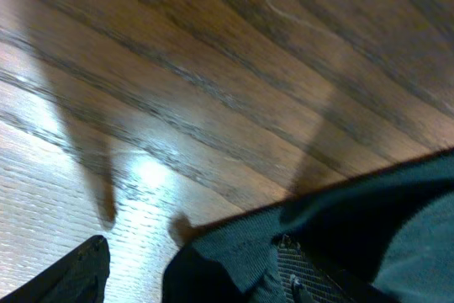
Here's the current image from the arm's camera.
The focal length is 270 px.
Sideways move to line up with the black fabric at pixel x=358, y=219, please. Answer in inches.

Right: 2.5 inches.

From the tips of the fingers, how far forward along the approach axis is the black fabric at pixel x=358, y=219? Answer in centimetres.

1.2 centimetres.

